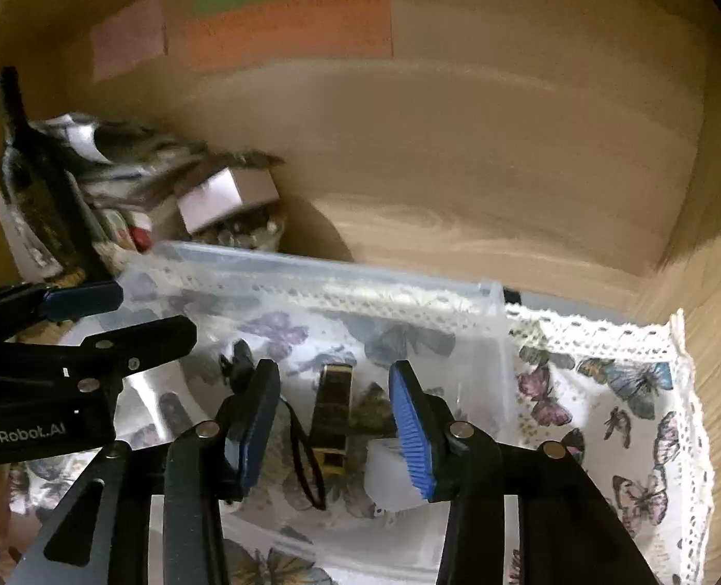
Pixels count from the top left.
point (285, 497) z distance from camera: 15.2 cm
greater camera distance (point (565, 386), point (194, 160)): point (194, 160)
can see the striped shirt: no
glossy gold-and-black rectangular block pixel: (333, 415)
